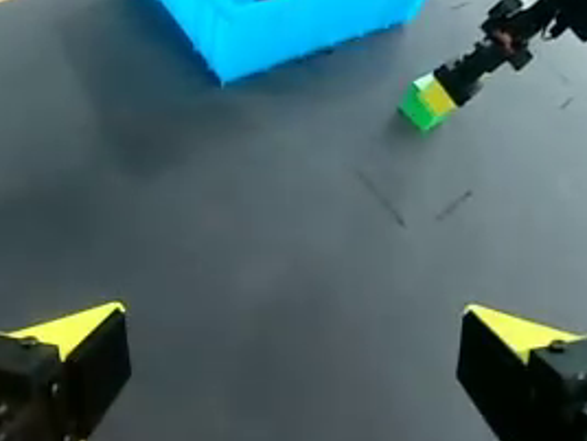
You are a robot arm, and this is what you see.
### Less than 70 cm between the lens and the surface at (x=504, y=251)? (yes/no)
yes

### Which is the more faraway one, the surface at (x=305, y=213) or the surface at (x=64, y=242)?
From the camera's viewpoint, the farther of the surface at (x=305, y=213) and the surface at (x=64, y=242) is the surface at (x=305, y=213).

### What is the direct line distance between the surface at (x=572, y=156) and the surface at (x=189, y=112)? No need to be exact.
The estimated distance from the surface at (x=189, y=112) to the surface at (x=572, y=156) is 34 cm.

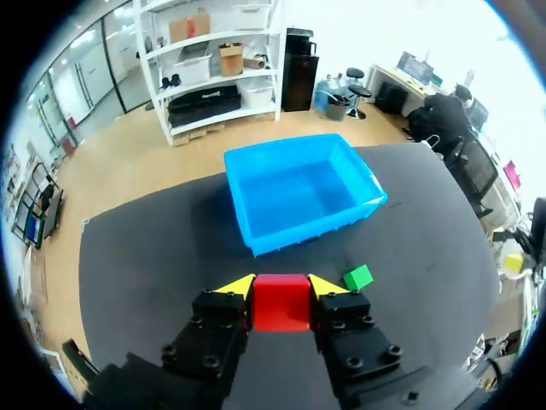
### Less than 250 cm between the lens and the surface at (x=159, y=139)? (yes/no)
yes

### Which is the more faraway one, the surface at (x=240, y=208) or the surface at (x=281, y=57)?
From the camera's viewpoint, the farther of the surface at (x=240, y=208) and the surface at (x=281, y=57) is the surface at (x=281, y=57).

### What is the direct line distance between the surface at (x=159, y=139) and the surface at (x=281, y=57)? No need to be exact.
The estimated distance from the surface at (x=281, y=57) to the surface at (x=159, y=139) is 144 cm.

